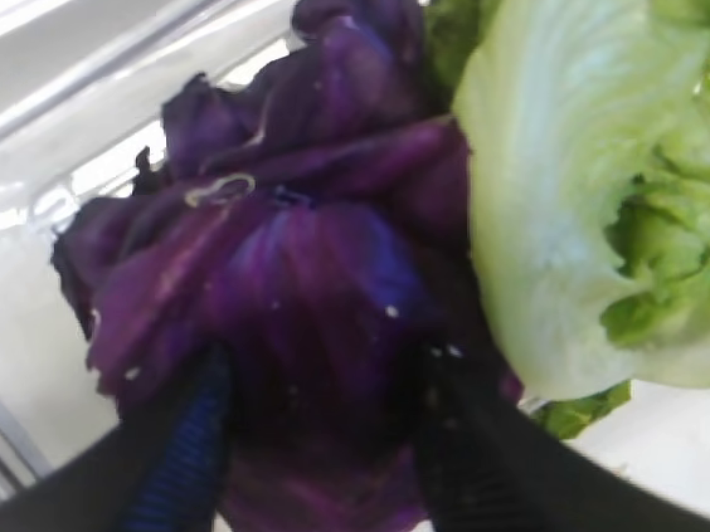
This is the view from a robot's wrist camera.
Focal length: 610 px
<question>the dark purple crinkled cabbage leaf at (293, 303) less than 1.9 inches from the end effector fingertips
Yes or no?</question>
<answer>Yes.</answer>
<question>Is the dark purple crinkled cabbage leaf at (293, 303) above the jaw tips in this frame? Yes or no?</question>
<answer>Yes.</answer>
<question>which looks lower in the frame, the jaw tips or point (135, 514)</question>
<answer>Point (135, 514).</answer>
